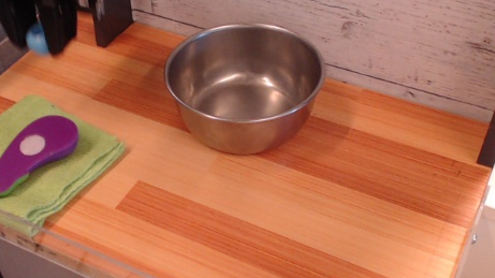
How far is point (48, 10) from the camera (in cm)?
44.0
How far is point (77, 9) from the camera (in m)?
0.444
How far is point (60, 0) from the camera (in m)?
0.436
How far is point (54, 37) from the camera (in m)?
0.459
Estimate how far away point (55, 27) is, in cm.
45.0
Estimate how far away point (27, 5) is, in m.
0.475
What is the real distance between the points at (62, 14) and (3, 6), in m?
0.045
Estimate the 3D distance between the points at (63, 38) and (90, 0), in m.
0.038
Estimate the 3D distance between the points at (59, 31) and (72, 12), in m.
0.016
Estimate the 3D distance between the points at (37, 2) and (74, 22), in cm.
3.1
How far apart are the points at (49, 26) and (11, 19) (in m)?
0.032
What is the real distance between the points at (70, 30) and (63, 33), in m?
0.022
